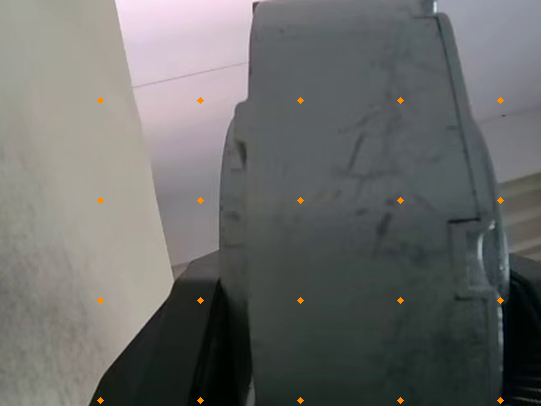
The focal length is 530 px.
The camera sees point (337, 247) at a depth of 7 cm.
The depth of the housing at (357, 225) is 7 cm.
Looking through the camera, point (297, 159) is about 8 cm away.
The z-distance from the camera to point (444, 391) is 7 cm.
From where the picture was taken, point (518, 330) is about 7 cm away.
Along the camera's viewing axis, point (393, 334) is 7 cm out.
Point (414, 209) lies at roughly 7 cm from the camera.
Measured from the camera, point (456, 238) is 7 cm away.
